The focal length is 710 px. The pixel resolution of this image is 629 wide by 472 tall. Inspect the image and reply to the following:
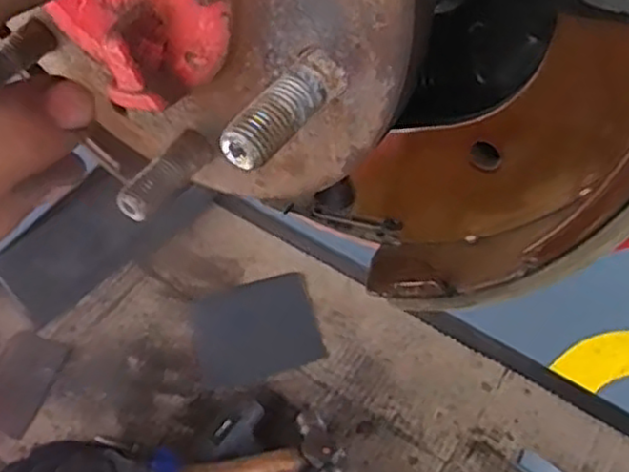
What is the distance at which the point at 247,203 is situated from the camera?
86.1 centimetres

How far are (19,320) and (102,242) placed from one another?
0.430 feet

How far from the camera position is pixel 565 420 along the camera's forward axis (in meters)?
0.745

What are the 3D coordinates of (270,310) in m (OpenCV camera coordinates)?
(-0.054, 0.087, 0.820)

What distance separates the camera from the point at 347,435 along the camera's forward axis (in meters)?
0.737

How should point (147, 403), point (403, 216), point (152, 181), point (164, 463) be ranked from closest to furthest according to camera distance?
1. point (152, 181)
2. point (403, 216)
3. point (164, 463)
4. point (147, 403)

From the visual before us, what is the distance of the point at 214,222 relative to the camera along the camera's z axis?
2.909ft

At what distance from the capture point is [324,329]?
80.1 centimetres

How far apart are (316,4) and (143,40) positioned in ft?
0.194

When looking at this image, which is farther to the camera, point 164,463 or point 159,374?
point 159,374

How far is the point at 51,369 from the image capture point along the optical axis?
2.444 ft

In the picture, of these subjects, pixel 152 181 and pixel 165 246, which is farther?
pixel 165 246

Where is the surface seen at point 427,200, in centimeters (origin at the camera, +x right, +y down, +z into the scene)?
(3.9, -1.2, 25.5)

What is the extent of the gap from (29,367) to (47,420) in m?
0.062

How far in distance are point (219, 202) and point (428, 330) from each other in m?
0.298

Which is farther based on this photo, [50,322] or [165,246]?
[165,246]

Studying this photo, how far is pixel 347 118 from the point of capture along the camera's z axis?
0.175 meters

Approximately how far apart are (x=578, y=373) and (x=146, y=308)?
3.874ft

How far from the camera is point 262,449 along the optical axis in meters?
0.709

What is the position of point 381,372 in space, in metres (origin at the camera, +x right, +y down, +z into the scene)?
(0.070, 0.148, 0.776)

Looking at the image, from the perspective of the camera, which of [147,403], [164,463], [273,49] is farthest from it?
[147,403]

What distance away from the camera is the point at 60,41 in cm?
23.8

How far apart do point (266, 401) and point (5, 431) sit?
0.910ft
